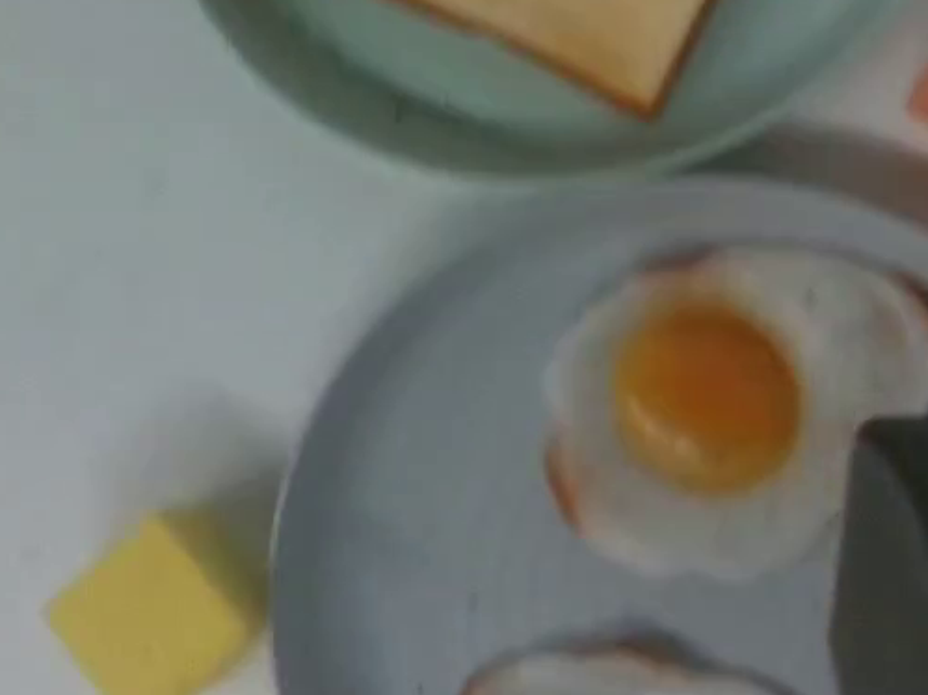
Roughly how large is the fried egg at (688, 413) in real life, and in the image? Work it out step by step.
True size ≈ 7.8 cm
Edge pixels: (551, 413), (914, 413)
Size in pixels = 914 − 551 = 363 px
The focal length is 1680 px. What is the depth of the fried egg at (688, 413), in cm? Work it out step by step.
Distance from the camera = focal length × true size / size in pixels = 1680 × 7.8 / 363 = 36.1 cm
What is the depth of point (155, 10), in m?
0.439
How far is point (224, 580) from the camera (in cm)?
37.8
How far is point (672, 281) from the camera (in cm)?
38.4
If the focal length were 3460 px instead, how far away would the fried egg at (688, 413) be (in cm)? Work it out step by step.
Distance from the camera = focal length × true size / size in pixels = 3460 × 7.8 / 363 = 74.3 cm
